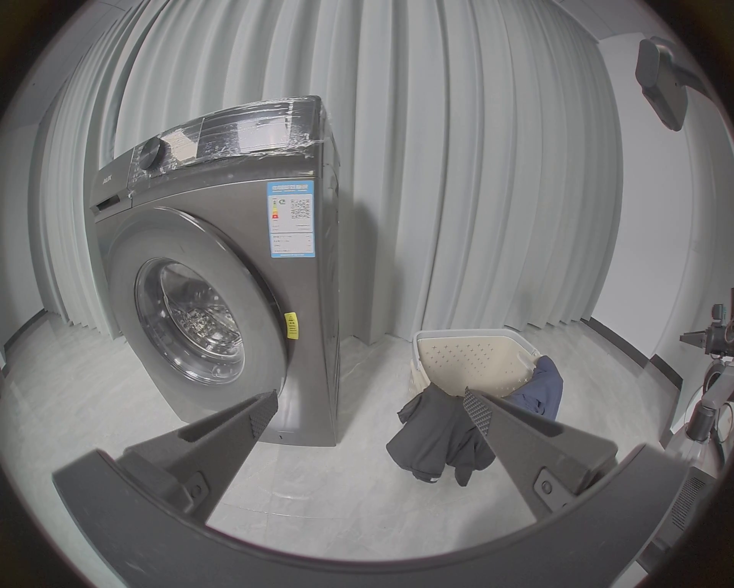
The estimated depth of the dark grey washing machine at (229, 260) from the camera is 23.6 cm.
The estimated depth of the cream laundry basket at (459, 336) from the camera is 57.6 cm.
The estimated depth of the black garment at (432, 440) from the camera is 34.0 cm.
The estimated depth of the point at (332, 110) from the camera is 58.2 cm.
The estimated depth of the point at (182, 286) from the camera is 32.1 cm.
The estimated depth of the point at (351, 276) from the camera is 94.9 cm.
